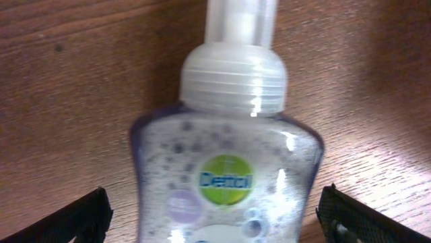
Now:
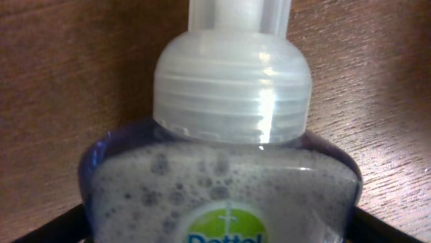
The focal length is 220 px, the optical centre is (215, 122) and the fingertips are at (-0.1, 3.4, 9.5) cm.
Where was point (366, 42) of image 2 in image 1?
[335, 52]
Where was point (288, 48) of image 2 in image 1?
[272, 55]
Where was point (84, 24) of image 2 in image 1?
[128, 38]
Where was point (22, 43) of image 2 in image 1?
[84, 51]
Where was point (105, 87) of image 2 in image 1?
[140, 83]
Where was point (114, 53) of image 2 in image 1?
[149, 59]
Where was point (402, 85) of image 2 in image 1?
[366, 84]
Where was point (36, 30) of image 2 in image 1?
[94, 42]
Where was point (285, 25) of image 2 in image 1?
[269, 40]
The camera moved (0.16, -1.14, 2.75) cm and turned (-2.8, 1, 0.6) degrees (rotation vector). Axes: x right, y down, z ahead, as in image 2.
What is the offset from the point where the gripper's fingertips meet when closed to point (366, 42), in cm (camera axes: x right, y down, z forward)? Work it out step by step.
In image 1: (335, 52)
Lens distortion: small
Without the rotation = (335, 52) rotated by (2.8, -1, -0.6) degrees = (331, 39)
Disparity in x = 331 - 366 = -35 px
Pixels from centre = 331 - 215 = 116 px
Depth = (focal length × move right - pixels from centre × move ahead) / disparity = (220 × 0.16 - 116 × 2.75) / (-35) = (35.2 - 319) / (-35) = -283.8 / (-35) = 8.1 cm
Right of the camera = (x - centre x) × depth / focal length = (366 - 215) × 8.1 / 220 = 5.6 cm
Down from the camera = (y - centre y) × depth / focal length = (42 - 122) × 8.1 / 220 = -2.9 cm
From the fingertips = (right, down, depth) - fingertips = (5.6, -2.9, 8.1) - (-0.1, 3.4, 9.5) = (5.7, -6.3, -1.4) cm
If I closed now, would that point be between the fingertips? no
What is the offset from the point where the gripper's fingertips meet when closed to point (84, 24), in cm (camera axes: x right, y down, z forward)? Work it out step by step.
In image 1: (128, 38)
Lens distortion: small
Without the rotation = (128, 38) rotated by (2.8, -1, -0.6) degrees = (121, 26)
Disparity in x = 121 - 84 = 37 px
Pixels from centre = 121 - 215 = -94 px
Depth = (focal length × move right - pixels from centre × move ahead) / disparity = (220 × 0.16 - (-94) × 2.75) / 37 = (35.2 - (-258.5)) / 37 = 293.7 / 37 = 7.9 cm
Right of the camera = (x - centre x) × depth / focal length = (84 - 215) × 7.9 / 220 = -4.7 cm
Down from the camera = (y - centre y) × depth / focal length = (24 - 122) × 7.9 / 220 = -3.5 cm
From the fingertips = (right, down, depth) - fingertips = (-4.7, -3.5, 7.9) - (-0.1, 3.4, 9.5) = (-4.6, -6.9, -1.6) cm
If I closed now, would that point be between the fingertips? no
